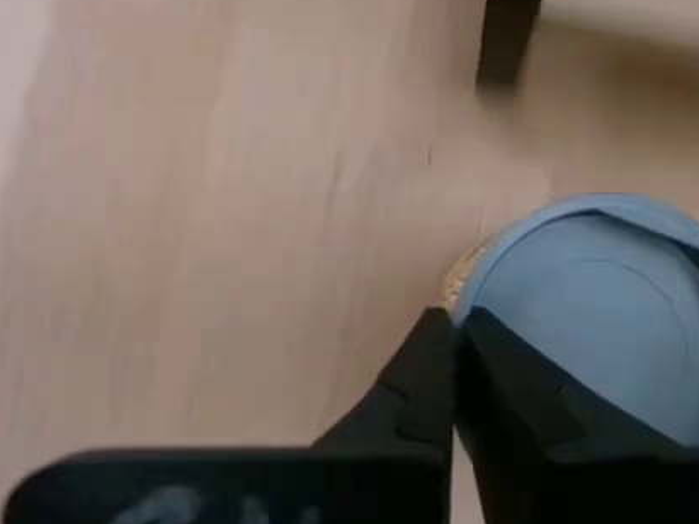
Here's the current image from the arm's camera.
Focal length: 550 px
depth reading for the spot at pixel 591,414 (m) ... 0.063
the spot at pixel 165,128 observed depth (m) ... 0.147
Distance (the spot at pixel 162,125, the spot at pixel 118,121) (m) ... 0.011
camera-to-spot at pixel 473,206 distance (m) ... 0.145
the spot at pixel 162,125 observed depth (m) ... 0.147
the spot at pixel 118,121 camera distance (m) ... 0.147
